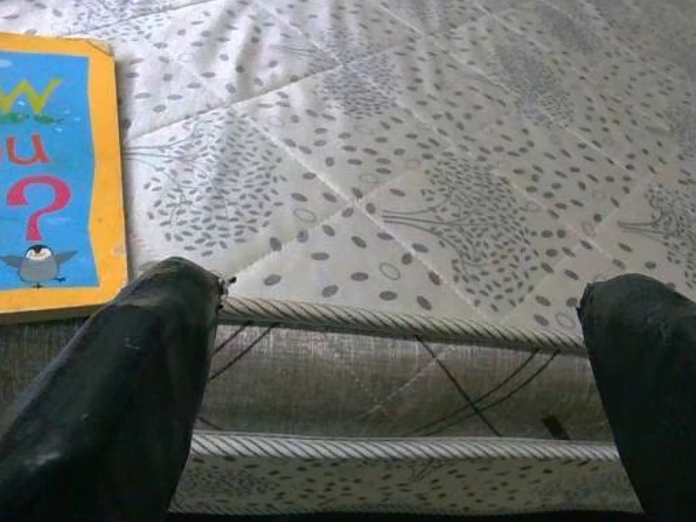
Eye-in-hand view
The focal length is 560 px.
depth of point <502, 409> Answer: That's 28.6 cm.
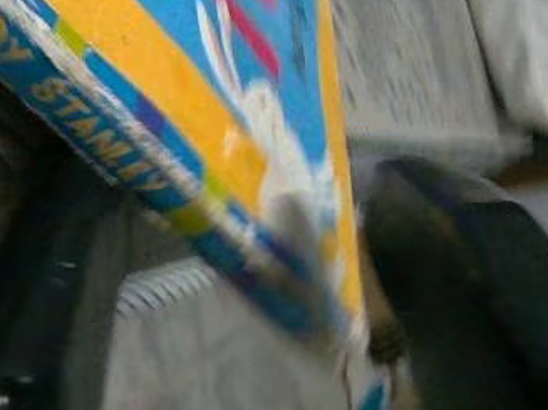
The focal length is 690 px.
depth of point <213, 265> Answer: That's 9.3 cm.
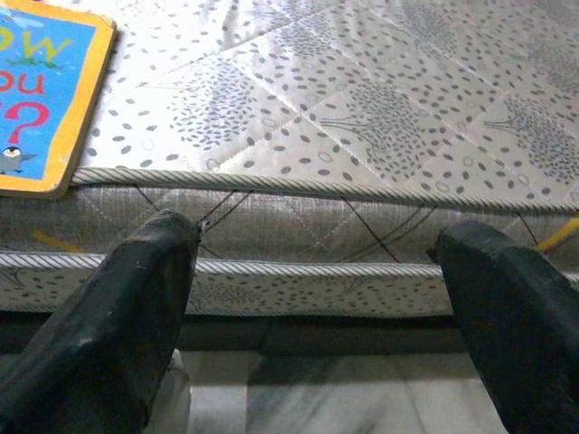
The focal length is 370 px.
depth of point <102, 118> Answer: That's 26.6 cm.
